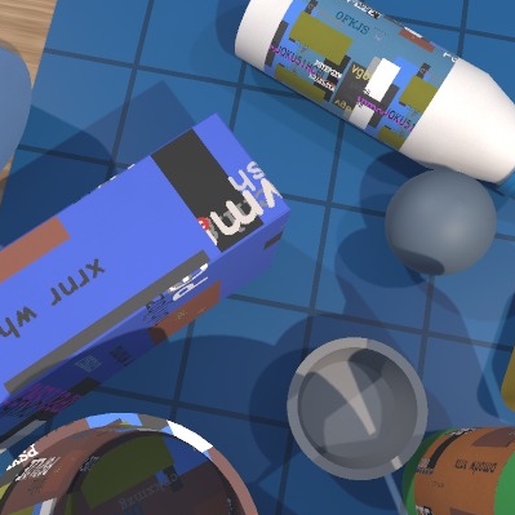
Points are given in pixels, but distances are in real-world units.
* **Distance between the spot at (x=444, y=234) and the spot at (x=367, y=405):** 2.9 inches
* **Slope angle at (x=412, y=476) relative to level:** 90°
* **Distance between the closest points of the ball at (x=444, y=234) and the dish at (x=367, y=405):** 1.3 inches
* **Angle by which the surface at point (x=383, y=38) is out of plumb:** 85°
